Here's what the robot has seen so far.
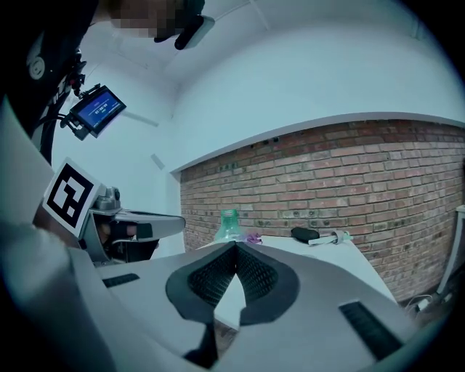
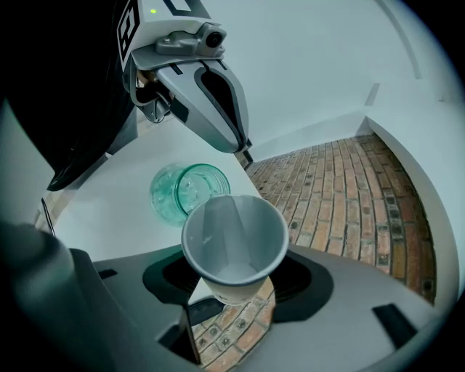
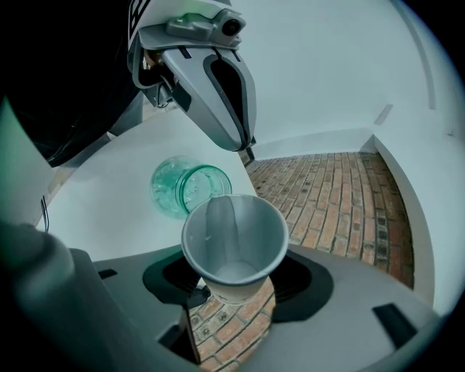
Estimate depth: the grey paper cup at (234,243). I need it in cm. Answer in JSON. {"value_cm": 10.1}
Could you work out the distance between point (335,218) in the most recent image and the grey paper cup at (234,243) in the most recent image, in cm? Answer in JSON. {"value_cm": 50.6}
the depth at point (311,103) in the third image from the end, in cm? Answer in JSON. {"value_cm": 46.6}
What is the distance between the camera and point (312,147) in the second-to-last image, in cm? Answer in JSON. {"value_cm": 86.8}
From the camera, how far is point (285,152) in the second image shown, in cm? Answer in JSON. {"value_cm": 114.8}
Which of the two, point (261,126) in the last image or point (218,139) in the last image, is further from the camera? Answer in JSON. {"value": "point (261,126) in the last image"}
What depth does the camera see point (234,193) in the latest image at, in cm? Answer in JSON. {"value_cm": 44.5}
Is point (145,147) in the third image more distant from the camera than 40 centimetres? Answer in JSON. {"value": false}
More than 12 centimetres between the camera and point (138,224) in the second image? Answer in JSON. {"value": true}
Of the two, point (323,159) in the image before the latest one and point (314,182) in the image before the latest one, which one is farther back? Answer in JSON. {"value": "point (323,159) in the image before the latest one"}
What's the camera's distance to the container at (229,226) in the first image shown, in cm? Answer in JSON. {"value_cm": 38.2}
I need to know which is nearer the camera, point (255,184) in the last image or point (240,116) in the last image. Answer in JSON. {"value": "point (240,116) in the last image"}
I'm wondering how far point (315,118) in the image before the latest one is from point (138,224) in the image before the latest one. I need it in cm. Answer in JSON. {"value_cm": 136.1}
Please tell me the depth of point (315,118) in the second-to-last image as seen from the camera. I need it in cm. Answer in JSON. {"value_cm": 78.0}
